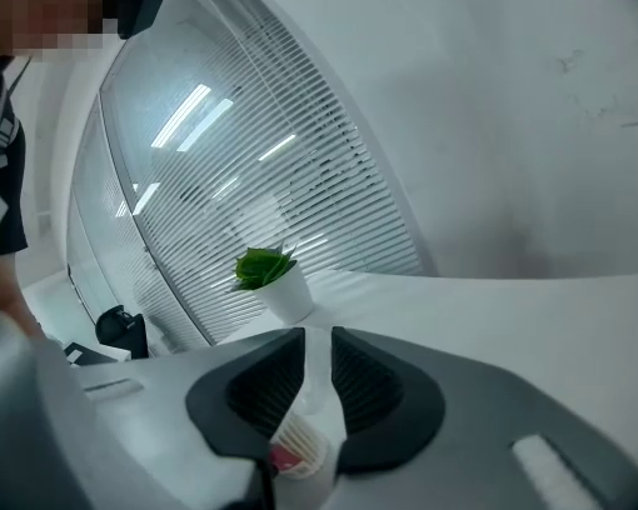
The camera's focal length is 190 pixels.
pixel (x=467, y=100) range from camera	301 mm
pixel (x=350, y=228) depth (from camera)	544 mm
Euclidean distance pixel (x=350, y=228) to pixel (x=467, y=100)	467 mm
farther from lens, pixel (x=195, y=210) or pixel (x=224, y=83)	Pixel (x=195, y=210)
pixel (x=284, y=230) depth	591 mm
true distance pixel (x=224, y=83) to pixel (x=390, y=240)	757 mm
pixel (x=195, y=210)–pixel (x=182, y=176) distance	150 mm
pixel (x=182, y=176) distance to camera	606 mm
